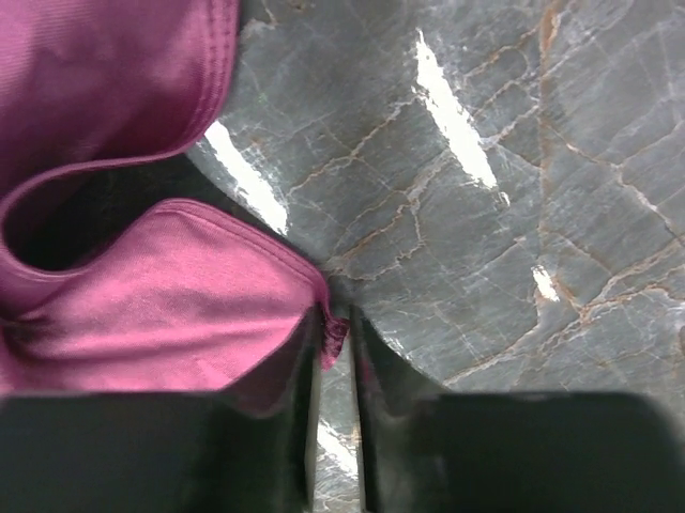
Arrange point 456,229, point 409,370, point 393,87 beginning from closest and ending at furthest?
point 409,370 < point 393,87 < point 456,229

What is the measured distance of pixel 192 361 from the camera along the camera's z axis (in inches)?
5.97

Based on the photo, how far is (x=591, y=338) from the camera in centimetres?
15.5

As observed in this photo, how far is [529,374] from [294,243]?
107mm

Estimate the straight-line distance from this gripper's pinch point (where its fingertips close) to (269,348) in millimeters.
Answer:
27

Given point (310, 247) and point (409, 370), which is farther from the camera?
point (310, 247)

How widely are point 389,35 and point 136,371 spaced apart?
0.454 feet

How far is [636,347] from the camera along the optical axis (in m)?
0.16

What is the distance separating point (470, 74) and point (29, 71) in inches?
4.39

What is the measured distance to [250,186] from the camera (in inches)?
5.06

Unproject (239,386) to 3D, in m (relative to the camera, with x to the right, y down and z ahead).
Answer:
(-0.020, 0.025, 0.081)

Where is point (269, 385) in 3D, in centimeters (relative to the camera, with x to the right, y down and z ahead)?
(-1.4, 2.5, 8.0)

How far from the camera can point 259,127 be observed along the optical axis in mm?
120

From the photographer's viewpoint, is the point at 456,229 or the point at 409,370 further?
the point at 456,229

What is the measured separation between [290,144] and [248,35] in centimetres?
3.0

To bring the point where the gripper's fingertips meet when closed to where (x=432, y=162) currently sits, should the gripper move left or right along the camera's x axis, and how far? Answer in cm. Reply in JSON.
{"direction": "right", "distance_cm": 2.9}

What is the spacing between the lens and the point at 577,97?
0.11m

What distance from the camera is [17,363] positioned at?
14.0cm

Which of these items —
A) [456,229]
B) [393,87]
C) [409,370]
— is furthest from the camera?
[456,229]

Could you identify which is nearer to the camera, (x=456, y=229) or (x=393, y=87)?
(x=393, y=87)

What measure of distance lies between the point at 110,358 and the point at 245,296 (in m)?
0.06

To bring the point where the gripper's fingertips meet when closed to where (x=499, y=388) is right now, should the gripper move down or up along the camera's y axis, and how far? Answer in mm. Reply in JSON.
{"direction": "down", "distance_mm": 33}

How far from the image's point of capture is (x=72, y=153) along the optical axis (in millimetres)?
113

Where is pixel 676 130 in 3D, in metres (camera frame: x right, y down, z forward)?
(0.094, -0.036, 0.116)

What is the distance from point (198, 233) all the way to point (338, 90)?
61 millimetres

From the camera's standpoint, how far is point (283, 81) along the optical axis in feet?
0.37

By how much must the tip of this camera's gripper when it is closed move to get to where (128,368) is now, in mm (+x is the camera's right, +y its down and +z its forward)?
(-74, 19, 1)
